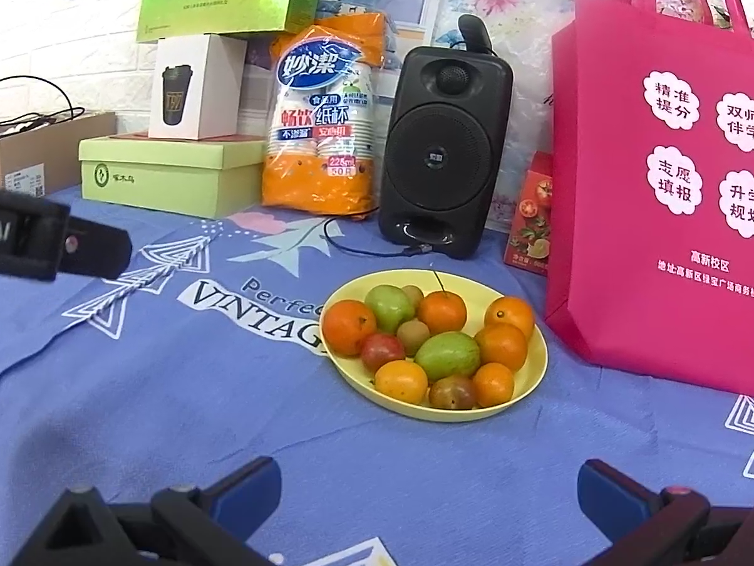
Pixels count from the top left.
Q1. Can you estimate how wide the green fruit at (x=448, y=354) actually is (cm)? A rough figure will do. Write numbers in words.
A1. Three centimetres

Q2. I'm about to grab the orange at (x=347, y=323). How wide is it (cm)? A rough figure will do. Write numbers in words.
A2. Four centimetres

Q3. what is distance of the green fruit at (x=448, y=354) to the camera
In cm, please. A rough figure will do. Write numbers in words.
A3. Thirty-three centimetres

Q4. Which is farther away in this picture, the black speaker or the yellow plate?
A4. The black speaker

